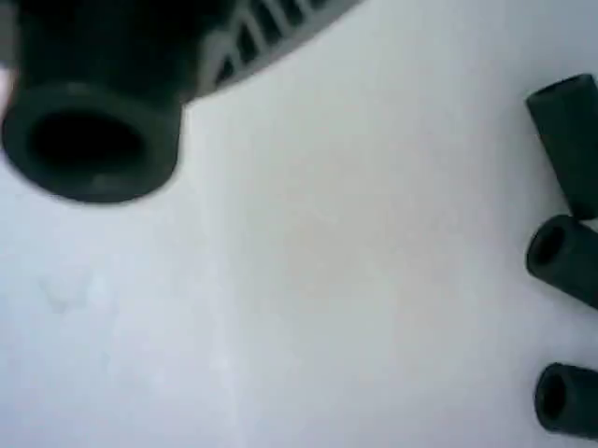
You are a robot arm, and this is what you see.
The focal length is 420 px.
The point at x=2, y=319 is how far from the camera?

around 24.1cm

